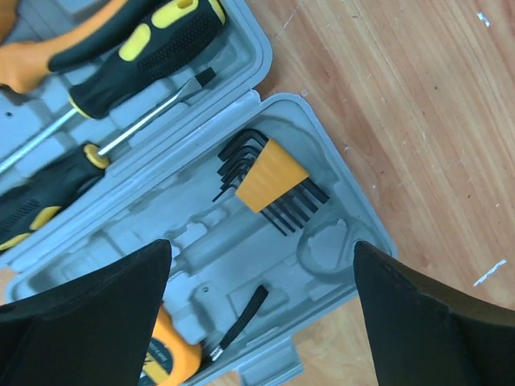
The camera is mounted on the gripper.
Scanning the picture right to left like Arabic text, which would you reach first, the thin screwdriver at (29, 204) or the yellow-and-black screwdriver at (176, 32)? the yellow-and-black screwdriver
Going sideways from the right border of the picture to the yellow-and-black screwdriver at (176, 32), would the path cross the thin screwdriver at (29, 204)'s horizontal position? no
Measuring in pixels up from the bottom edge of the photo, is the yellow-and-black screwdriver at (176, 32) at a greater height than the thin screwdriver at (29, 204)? yes
